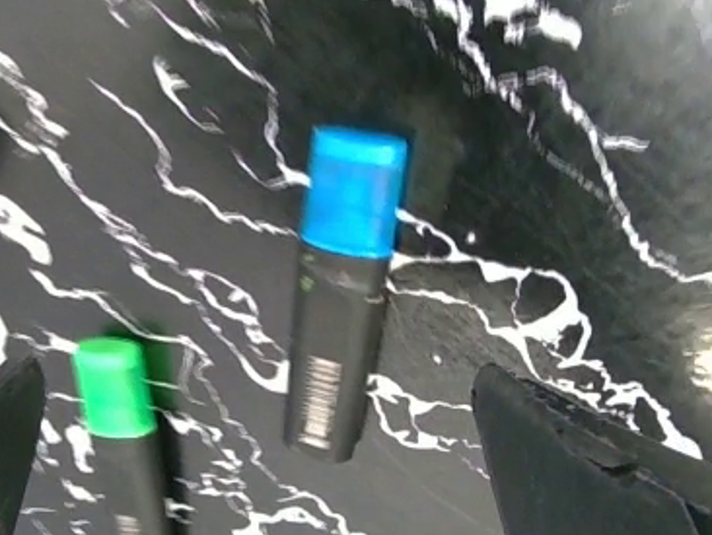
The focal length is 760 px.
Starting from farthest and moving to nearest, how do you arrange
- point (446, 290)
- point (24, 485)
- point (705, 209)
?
point (446, 290)
point (705, 209)
point (24, 485)

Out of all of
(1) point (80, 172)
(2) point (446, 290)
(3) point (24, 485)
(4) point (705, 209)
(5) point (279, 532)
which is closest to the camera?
(3) point (24, 485)

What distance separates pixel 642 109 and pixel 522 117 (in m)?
0.029

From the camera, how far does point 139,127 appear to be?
0.240m

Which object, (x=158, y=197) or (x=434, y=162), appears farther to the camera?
(x=158, y=197)

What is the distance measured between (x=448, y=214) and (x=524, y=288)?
3.0 centimetres

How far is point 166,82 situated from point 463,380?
130mm

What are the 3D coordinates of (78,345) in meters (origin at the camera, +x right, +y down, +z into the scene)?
(-0.098, 0.028, 0.259)

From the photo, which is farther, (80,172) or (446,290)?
(80,172)

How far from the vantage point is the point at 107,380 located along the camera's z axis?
0.254 m

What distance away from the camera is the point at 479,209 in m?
0.219

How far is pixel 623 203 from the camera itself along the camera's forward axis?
0.208 metres

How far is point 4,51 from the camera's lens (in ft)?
0.803

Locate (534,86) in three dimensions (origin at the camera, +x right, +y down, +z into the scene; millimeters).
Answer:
(46, -47, 206)

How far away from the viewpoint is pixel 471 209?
0.219 metres

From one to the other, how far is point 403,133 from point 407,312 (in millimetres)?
54

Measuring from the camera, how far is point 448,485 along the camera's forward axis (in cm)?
24.8

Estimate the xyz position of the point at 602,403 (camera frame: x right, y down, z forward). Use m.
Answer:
(0.070, 0.039, 0.226)

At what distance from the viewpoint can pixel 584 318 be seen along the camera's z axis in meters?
0.220

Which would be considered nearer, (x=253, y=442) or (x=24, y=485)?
(x=24, y=485)

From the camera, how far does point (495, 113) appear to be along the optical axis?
210 millimetres

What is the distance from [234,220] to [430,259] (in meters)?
0.063

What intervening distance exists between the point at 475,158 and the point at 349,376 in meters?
0.074
